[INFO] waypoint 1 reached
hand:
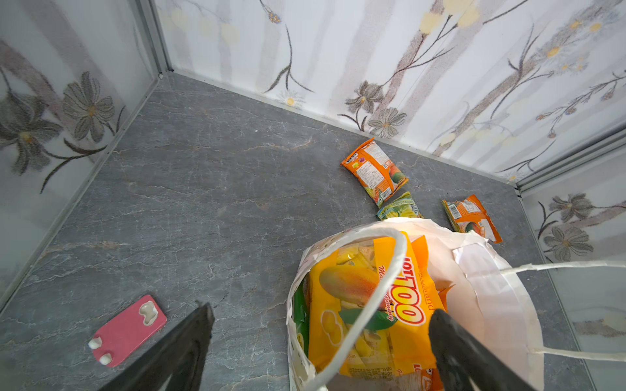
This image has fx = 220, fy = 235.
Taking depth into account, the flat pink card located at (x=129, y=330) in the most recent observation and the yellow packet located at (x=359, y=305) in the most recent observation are 312 mm apart.
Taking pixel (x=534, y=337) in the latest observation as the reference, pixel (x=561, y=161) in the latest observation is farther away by 506 mm.
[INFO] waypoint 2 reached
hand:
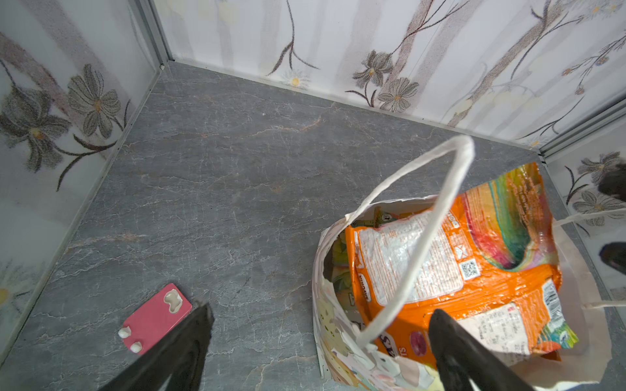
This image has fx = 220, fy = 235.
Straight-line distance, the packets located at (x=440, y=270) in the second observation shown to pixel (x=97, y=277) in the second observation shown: 430 mm.
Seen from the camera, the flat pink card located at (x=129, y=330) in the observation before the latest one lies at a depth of 296 mm.
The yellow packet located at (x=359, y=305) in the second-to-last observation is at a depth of 253 mm.
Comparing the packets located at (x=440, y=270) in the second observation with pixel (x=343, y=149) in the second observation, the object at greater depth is pixel (x=343, y=149) in the second observation.
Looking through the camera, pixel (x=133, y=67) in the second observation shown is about 450 mm away.
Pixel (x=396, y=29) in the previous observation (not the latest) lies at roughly 458 mm from the camera.
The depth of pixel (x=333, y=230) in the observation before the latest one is 469 mm.
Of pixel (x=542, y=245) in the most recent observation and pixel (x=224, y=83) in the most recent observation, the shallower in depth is pixel (x=542, y=245) in the most recent observation.
